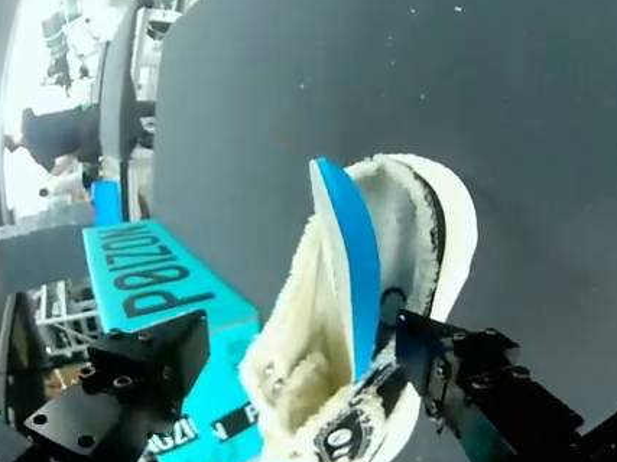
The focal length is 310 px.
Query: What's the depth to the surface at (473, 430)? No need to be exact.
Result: It's 0.05 metres away.
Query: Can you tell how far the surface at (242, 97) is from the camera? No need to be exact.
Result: Close to 0.28 metres.
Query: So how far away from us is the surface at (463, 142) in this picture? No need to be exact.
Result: Roughly 0.14 metres from the viewpoint.
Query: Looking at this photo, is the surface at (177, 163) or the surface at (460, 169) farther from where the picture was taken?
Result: The surface at (177, 163) is further.
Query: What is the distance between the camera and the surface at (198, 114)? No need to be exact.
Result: It's 0.36 metres away.
